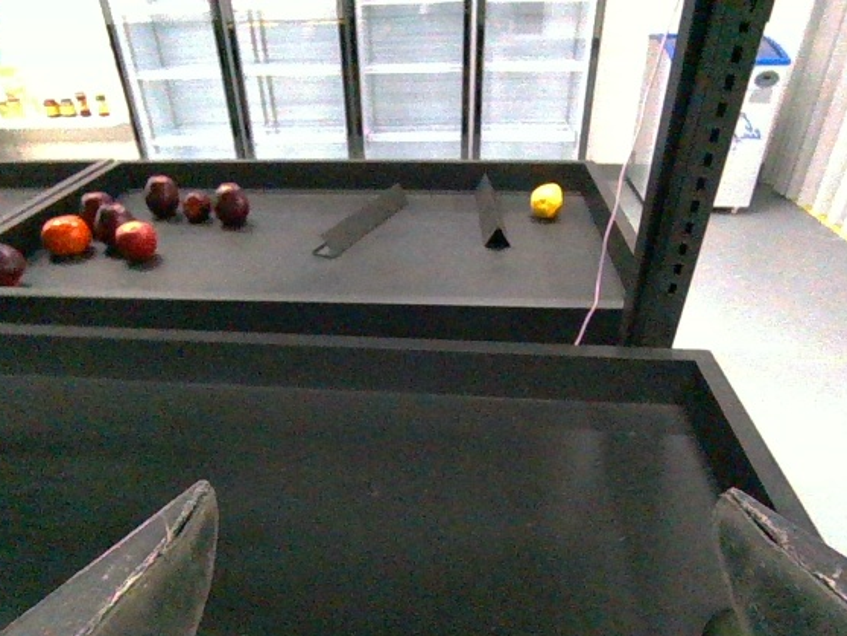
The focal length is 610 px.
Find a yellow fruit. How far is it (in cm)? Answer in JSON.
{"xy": [545, 200], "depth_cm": 130.0}
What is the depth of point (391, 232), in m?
1.28
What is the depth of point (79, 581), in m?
0.07
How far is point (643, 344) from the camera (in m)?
0.79
